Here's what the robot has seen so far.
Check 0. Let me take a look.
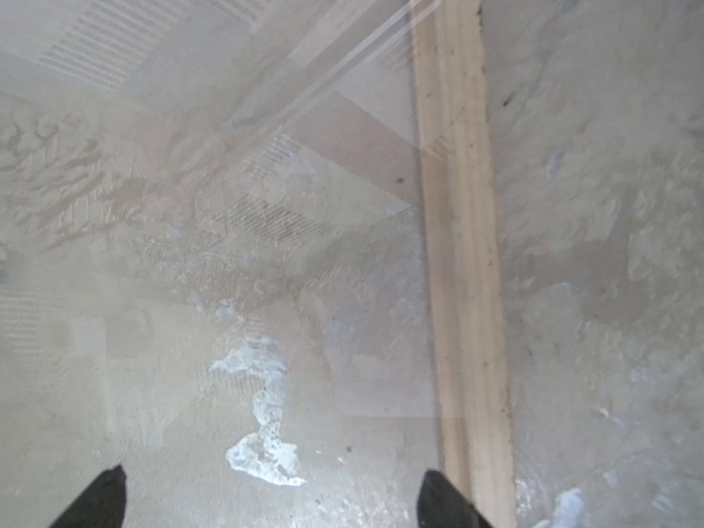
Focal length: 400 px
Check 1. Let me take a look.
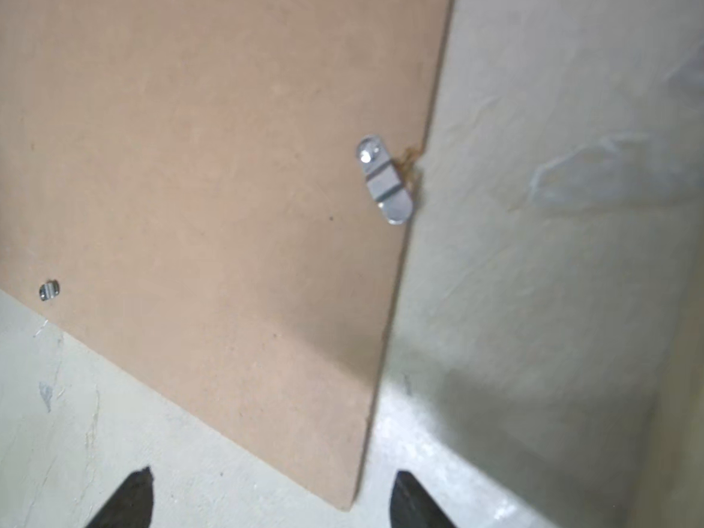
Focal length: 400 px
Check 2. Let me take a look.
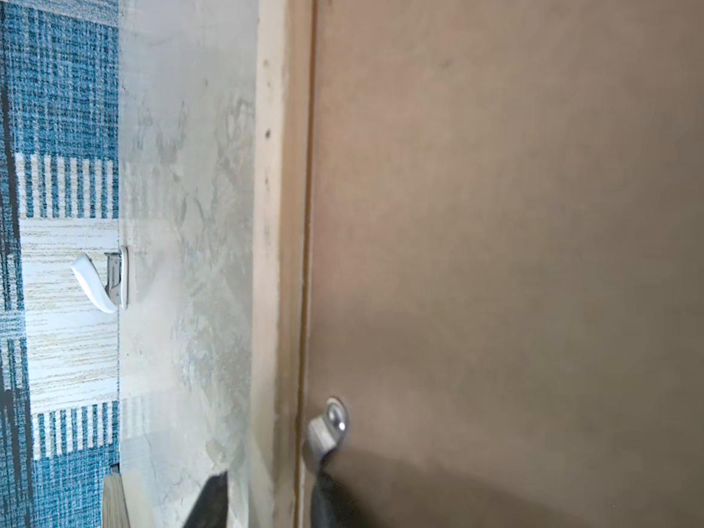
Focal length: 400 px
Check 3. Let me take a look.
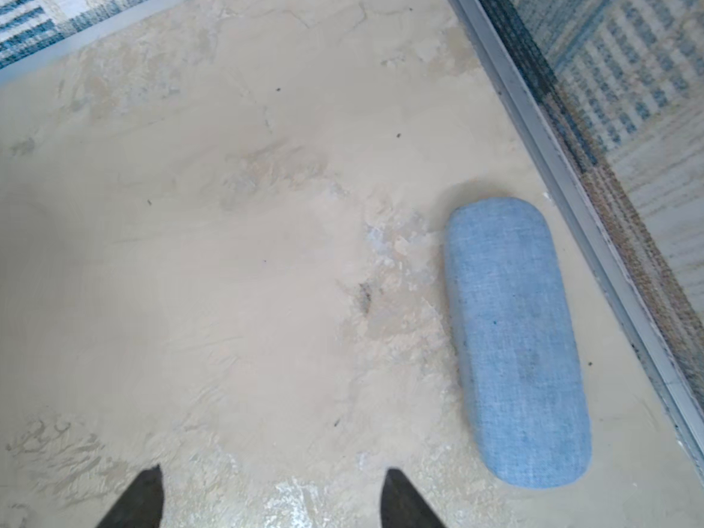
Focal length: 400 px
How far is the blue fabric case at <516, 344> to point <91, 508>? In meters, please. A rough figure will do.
Looks like 0.30 m.
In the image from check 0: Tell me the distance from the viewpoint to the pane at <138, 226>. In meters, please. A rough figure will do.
Roughly 0.17 m.
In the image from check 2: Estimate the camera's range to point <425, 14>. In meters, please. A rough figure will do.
Depth: 0.07 m.
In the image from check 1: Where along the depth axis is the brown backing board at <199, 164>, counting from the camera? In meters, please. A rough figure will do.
Maybe 0.14 m.
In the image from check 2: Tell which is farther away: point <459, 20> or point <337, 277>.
Point <337, 277>.
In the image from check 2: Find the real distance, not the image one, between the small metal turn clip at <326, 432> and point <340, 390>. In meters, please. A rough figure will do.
About 0.01 m, straight-line.
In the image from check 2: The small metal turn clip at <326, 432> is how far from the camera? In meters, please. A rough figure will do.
The small metal turn clip at <326, 432> sits about 0.10 m away.
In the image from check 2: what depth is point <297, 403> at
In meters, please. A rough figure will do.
I'd say 0.11 m.
